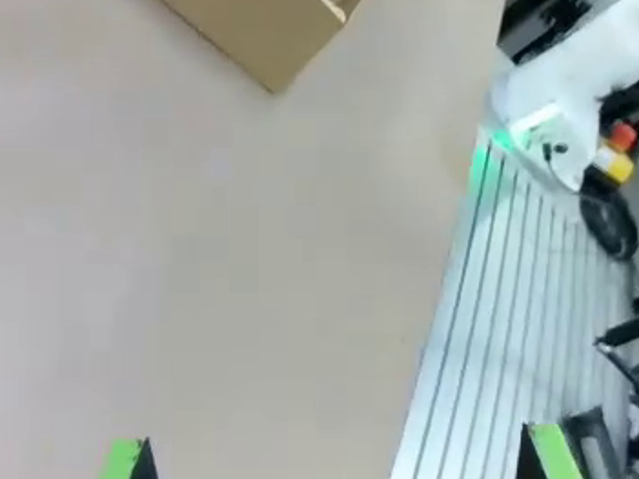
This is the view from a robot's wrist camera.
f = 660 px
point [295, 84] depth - 495 mm.
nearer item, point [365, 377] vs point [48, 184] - Point [48, 184].
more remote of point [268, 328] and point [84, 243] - Point [268, 328].
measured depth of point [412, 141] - 558 mm.
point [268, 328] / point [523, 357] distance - 483 mm.
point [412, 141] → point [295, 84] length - 121 mm.
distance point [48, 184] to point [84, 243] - 38 mm.
